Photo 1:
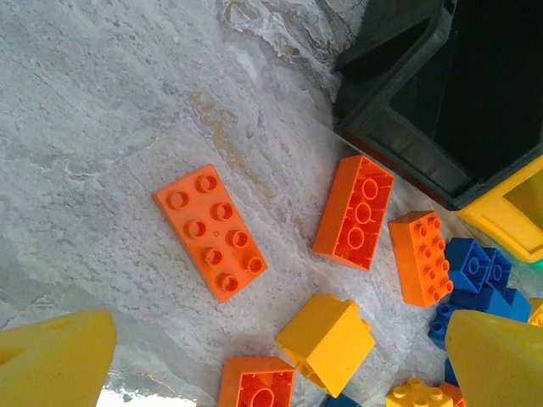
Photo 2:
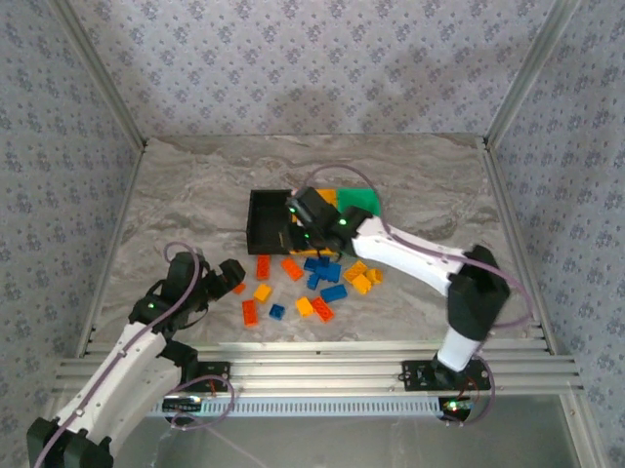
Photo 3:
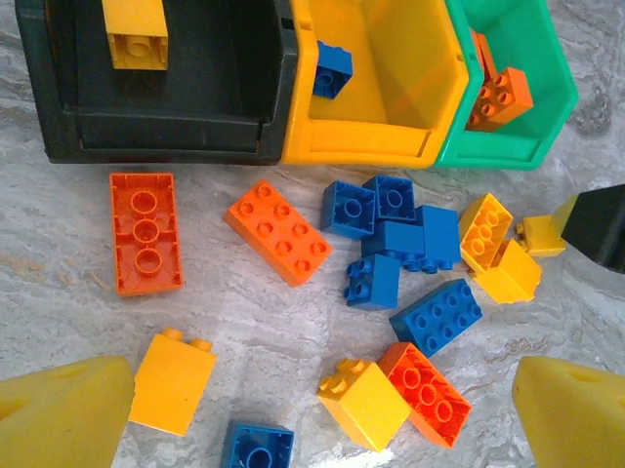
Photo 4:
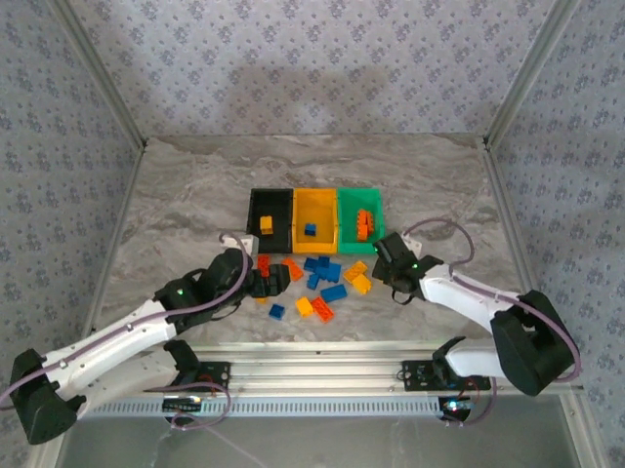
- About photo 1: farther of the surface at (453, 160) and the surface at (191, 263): surface at (453, 160)
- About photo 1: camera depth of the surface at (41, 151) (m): 0.137
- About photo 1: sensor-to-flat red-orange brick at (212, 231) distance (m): 0.165
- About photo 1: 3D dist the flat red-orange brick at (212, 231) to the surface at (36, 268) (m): 0.075
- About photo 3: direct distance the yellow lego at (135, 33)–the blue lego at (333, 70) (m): 0.127
